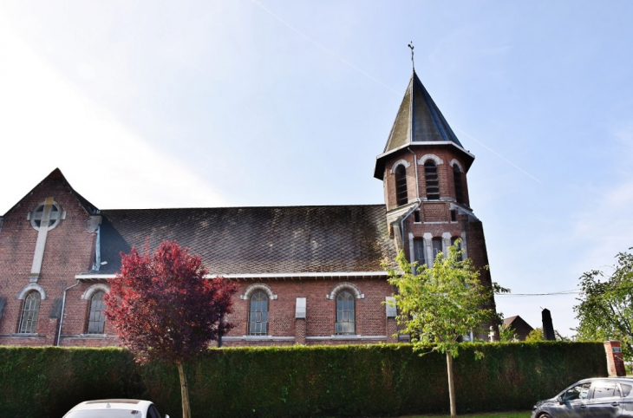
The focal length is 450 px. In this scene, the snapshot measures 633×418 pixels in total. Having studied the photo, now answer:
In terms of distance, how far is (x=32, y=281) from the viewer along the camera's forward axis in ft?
68.5

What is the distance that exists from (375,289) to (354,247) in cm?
264

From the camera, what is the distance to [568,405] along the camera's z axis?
11211 mm

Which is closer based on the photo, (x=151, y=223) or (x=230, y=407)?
(x=230, y=407)

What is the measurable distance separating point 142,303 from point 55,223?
40.4 feet

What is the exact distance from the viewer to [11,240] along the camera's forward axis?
21750mm

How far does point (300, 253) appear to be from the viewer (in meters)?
21.4

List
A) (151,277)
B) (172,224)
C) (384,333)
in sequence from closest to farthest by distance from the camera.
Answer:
(151,277)
(384,333)
(172,224)

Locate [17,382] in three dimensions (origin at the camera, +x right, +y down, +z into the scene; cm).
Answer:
(-930, 541, 1409)

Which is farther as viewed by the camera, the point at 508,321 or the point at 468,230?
the point at 508,321

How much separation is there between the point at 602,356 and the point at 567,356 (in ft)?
5.32

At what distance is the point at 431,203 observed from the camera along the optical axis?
72.4ft

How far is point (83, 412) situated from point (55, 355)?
8328 millimetres

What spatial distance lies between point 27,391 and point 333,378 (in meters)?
9.49

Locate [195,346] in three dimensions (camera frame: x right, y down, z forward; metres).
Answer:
(-3.41, 3.87, 12.75)

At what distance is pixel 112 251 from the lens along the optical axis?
2203 cm

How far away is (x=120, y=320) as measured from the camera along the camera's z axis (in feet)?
41.4

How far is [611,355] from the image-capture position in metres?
16.4

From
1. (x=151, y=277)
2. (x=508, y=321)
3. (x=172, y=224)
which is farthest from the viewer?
(x=508, y=321)

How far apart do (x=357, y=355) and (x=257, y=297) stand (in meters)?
6.88

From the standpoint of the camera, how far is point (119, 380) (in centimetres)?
1430

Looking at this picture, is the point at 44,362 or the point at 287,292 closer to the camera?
the point at 44,362

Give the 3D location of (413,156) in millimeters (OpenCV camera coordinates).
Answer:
(4955, -2689, 23188)
